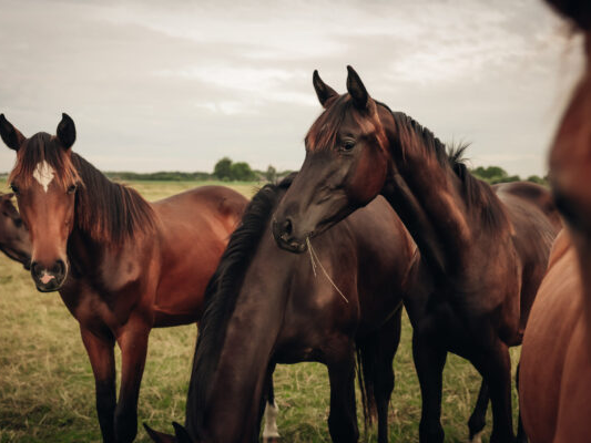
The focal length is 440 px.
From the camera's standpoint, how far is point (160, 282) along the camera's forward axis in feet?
13.5

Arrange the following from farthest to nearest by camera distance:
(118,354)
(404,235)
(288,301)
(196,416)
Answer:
1. (118,354)
2. (404,235)
3. (288,301)
4. (196,416)

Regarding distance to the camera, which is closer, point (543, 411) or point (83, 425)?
point (543, 411)

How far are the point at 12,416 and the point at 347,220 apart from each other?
3.95 m

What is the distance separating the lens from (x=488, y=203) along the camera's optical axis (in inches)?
114

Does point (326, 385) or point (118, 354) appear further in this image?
point (118, 354)

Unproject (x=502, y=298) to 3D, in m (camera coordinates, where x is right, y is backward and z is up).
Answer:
(1.28, -2.73, -0.48)

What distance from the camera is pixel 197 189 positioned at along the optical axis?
5.70m

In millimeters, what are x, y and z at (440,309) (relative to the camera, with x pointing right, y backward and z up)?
(903, -2735, -548)

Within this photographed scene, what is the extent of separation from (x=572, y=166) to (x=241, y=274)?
2.15 metres

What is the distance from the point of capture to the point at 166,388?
5.09 metres

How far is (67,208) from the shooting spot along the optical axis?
10.1 ft

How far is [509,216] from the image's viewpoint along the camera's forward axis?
3213 mm

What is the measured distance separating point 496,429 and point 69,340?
596 centimetres

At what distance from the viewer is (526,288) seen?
3.14m

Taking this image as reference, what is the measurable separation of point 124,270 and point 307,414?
7.78 ft

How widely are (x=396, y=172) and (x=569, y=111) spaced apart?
1.95 m

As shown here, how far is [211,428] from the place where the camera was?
203 centimetres

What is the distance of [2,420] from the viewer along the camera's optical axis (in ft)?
14.1

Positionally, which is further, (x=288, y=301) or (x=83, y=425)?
(x=83, y=425)

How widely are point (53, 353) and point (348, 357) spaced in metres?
4.84

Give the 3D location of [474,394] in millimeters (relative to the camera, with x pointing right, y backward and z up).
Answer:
(1945, -4800, -1890)

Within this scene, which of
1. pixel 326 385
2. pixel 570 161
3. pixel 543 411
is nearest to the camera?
pixel 570 161
